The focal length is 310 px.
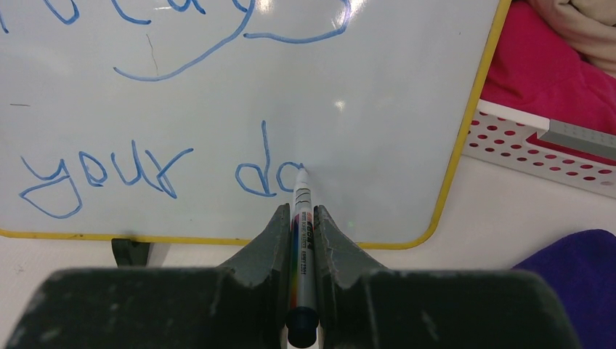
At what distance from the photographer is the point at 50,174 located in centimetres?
22.6

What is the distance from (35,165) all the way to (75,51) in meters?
0.099

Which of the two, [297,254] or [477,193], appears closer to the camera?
[297,254]

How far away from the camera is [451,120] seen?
0.678ft

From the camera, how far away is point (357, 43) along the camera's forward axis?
176mm

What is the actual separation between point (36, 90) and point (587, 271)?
0.410 metres

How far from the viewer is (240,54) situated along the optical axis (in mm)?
173

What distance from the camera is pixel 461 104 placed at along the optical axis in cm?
20.1

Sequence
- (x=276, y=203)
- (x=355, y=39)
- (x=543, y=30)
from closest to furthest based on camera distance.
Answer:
1. (x=355, y=39)
2. (x=276, y=203)
3. (x=543, y=30)

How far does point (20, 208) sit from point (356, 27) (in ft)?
0.926

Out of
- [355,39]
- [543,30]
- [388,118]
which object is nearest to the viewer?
[355,39]

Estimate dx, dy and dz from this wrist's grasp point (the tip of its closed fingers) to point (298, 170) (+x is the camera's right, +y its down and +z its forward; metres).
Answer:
(-0.004, -0.020, 0.068)

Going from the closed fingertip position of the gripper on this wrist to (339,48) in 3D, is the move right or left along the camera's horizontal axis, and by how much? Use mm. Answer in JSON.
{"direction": "right", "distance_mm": 20}

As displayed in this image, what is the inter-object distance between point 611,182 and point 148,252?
399 millimetres

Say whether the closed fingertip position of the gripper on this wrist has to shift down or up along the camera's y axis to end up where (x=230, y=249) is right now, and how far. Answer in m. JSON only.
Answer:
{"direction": "down", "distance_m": 0.045}

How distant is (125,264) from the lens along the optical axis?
23.8 cm

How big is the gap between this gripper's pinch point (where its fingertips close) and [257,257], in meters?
0.067

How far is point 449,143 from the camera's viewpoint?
0.215 m

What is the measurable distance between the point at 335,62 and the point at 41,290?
17.4 centimetres

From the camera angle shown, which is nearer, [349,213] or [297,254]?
[297,254]

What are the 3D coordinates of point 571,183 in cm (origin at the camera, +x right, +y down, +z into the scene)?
(24.5, 0.8, 28.8)

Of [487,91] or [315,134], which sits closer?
[315,134]

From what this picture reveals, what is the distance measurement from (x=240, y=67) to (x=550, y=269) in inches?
10.78

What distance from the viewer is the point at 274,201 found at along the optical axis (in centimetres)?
23.1

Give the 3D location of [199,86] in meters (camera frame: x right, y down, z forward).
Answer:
(-0.062, -0.052, 0.181)

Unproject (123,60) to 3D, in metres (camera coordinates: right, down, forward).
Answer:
(-0.105, -0.066, 0.179)

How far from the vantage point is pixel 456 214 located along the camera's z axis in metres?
0.281
